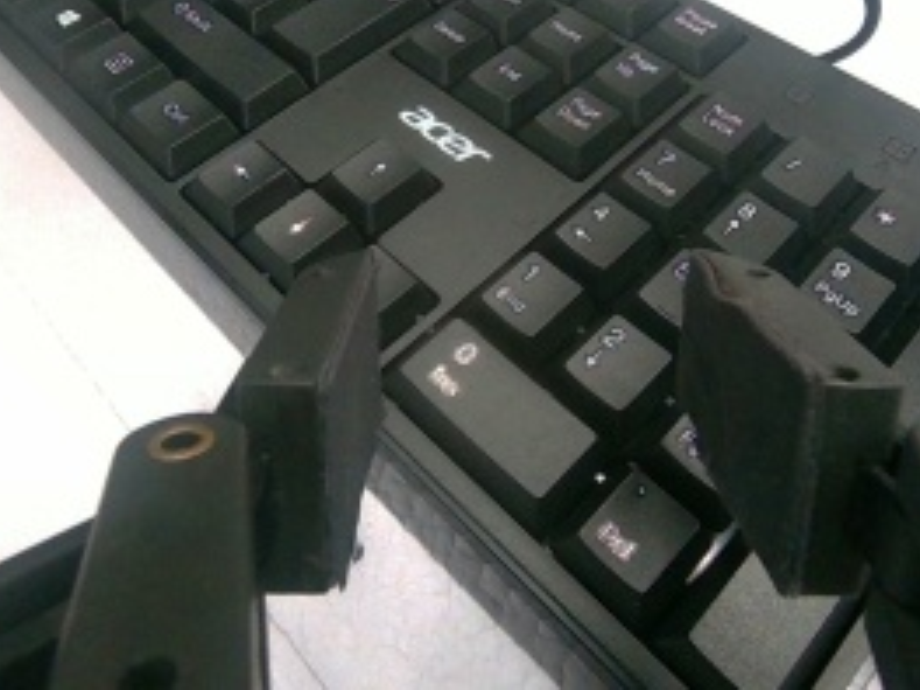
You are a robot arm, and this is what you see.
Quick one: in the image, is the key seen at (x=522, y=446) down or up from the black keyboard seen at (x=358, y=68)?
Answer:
down
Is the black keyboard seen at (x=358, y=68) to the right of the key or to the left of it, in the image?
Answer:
left
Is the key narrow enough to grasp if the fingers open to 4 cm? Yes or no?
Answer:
yes
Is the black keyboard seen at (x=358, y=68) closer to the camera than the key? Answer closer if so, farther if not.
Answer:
farther
